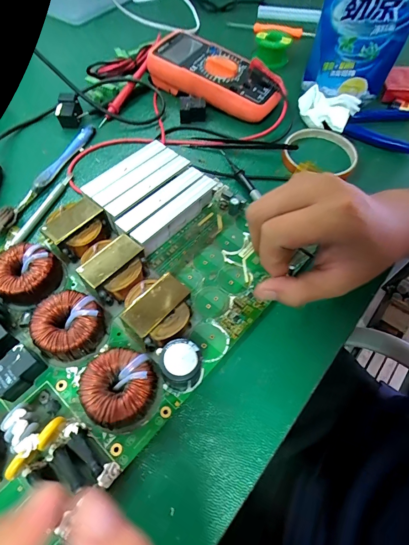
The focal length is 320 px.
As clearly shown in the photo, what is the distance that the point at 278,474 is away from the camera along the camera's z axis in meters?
0.377

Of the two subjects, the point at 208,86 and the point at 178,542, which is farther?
the point at 208,86

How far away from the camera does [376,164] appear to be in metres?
0.385

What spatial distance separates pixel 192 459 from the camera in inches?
8.55

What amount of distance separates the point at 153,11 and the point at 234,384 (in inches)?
26.40

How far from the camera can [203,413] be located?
0.752 feet

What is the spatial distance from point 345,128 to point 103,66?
13.23 inches

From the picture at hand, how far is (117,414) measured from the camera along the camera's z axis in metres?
0.201

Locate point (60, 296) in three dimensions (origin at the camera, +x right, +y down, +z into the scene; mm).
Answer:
(-110, 18, 242)

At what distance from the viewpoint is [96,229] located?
0.907 ft

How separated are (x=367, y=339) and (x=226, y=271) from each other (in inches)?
11.37

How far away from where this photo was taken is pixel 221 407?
23.3cm

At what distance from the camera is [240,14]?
0.574m

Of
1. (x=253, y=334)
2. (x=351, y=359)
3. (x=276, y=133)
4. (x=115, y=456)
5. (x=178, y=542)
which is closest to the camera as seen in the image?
(x=178, y=542)

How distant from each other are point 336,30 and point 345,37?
0.013m

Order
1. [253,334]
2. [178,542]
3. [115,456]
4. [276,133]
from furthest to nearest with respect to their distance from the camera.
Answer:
[276,133], [253,334], [115,456], [178,542]

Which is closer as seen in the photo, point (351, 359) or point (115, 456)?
point (115, 456)

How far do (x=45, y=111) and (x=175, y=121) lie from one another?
0.512 feet

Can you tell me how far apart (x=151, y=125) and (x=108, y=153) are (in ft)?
0.228

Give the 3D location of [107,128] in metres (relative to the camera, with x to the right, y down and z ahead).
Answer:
(-0.121, -0.180, 0.398)

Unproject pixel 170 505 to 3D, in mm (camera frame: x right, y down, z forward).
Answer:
(-22, 149, 202)

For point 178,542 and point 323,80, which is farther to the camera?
point 323,80

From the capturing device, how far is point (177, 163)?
1.053 ft
